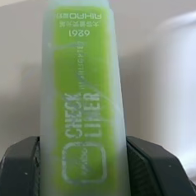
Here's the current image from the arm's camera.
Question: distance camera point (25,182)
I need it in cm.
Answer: About 6.8 centimetres.

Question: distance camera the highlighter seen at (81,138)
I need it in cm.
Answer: About 9.1 centimetres.

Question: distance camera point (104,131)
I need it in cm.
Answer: About 9.3 centimetres.

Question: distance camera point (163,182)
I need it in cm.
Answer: About 7.0 centimetres.

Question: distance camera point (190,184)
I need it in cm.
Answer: About 7.0 centimetres.

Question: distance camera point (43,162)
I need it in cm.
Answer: About 8.7 centimetres.

